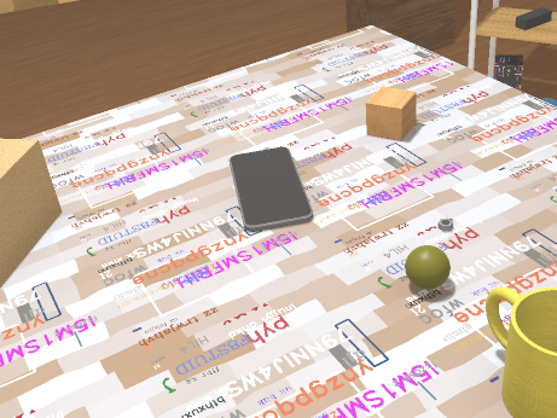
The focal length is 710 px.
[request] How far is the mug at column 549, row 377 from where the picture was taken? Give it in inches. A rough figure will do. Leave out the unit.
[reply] 19
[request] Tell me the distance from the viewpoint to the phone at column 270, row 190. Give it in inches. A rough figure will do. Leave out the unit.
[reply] 31
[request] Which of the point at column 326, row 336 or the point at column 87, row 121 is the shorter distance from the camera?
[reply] point at column 326, row 336
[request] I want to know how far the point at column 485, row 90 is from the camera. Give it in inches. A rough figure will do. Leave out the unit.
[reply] 38
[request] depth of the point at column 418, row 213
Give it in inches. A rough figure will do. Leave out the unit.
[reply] 29
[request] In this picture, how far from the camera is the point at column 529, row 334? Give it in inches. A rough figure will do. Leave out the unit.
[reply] 21
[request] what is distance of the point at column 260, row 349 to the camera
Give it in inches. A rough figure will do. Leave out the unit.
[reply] 24
